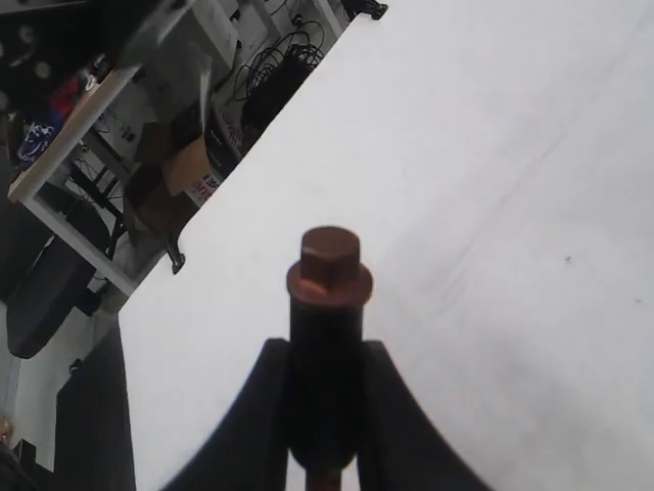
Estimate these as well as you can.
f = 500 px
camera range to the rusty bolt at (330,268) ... 0.090 m
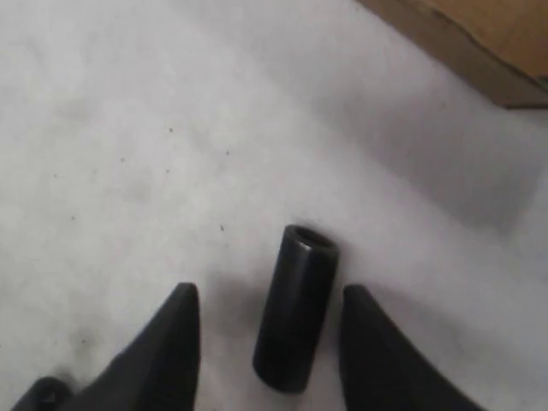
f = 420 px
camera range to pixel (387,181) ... 0.121 m
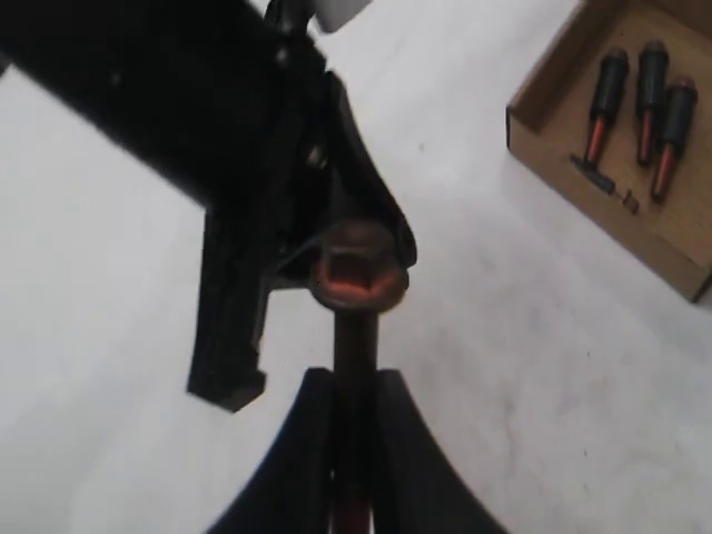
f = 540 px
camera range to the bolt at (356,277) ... 0.095 m
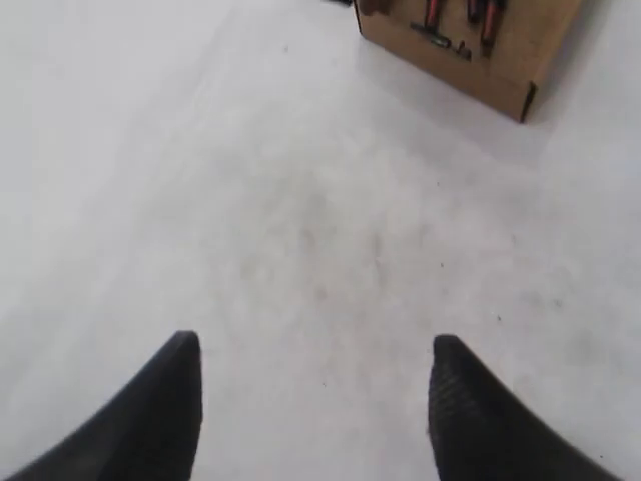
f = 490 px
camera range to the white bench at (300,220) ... 0.349 m
